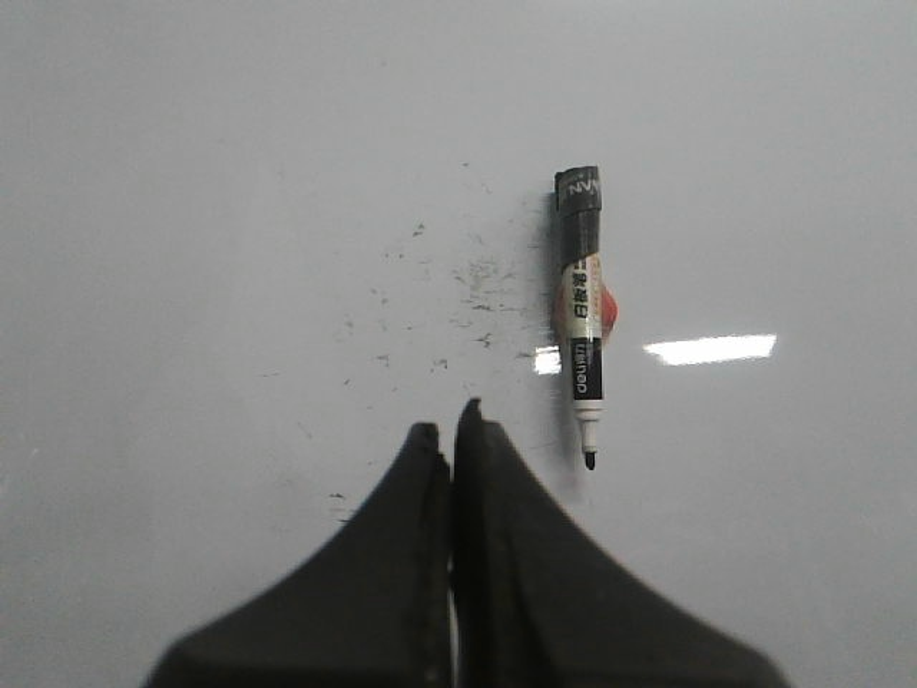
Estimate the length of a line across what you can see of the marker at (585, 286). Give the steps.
Physical span ≈ 13.8 cm
Endpoints: (583, 166), (590, 469)
Span in the image = sqrt((590 - 583)^2 + (469 - 166)^2) = 303 px
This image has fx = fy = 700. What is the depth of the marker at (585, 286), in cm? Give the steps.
Distance = focal length * physical span / span in the image = 700 * 13.8 / 303 = 31.9 cm
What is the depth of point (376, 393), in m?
0.340
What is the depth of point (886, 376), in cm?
33.0
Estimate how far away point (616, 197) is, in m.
0.350
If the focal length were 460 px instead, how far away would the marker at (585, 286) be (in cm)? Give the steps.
Distance = focal length * physical span / span in the image = 460 * 13.8 / 303 = 21.0 cm
